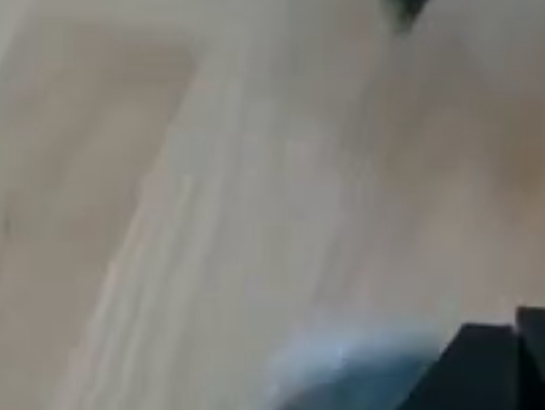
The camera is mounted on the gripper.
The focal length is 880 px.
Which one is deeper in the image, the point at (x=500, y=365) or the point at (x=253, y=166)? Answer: the point at (x=253, y=166)
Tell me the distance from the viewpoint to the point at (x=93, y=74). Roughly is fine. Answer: roughly 24 centimeters
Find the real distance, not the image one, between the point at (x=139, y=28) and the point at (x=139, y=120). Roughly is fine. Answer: roughly 3 centimeters
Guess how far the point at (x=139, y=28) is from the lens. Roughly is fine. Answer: roughly 24 centimeters
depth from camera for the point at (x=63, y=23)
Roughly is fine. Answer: roughly 25 centimeters
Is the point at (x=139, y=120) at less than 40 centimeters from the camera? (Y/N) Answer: Y
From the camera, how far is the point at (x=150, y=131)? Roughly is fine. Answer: roughly 23 centimeters
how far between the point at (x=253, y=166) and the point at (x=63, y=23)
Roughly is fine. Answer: roughly 7 centimeters
